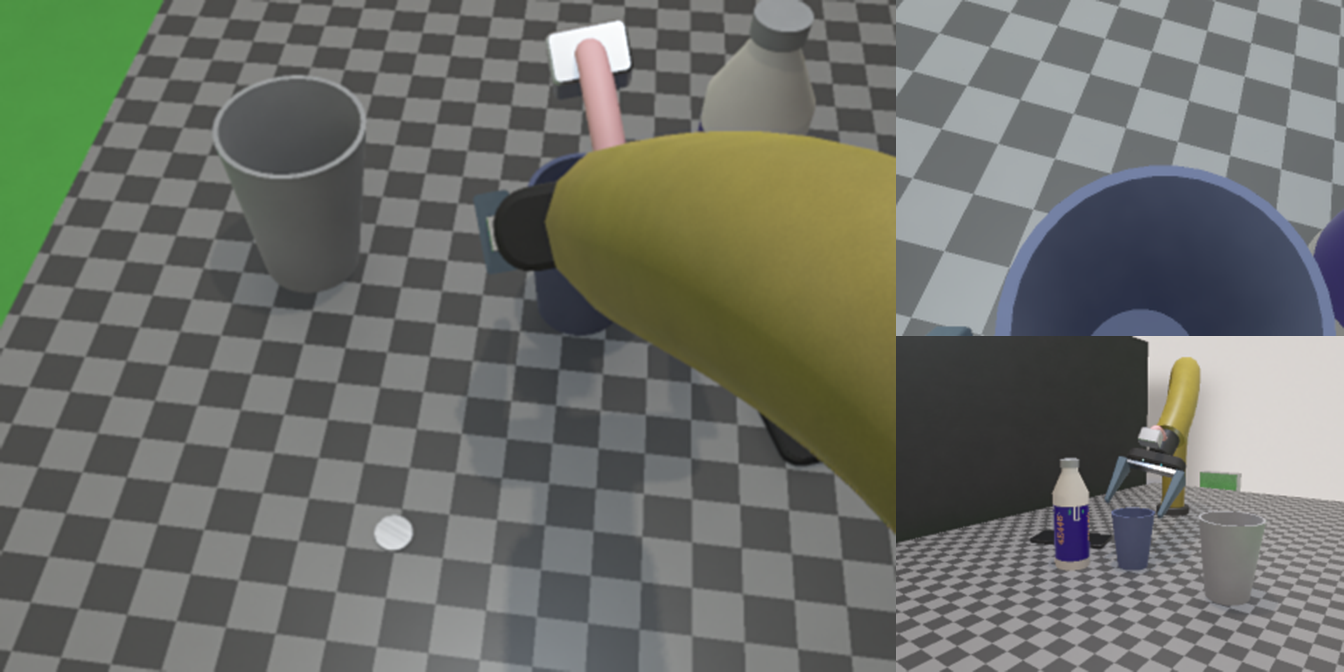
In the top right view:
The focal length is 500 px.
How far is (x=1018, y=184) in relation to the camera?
0.226 meters

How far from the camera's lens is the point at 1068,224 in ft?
0.403

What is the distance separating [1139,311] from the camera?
19.7 centimetres

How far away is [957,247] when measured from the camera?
212 millimetres

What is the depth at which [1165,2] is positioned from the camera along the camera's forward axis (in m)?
0.287

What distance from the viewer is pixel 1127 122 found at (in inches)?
9.63

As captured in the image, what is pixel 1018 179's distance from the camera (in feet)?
0.746

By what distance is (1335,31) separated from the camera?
284 millimetres
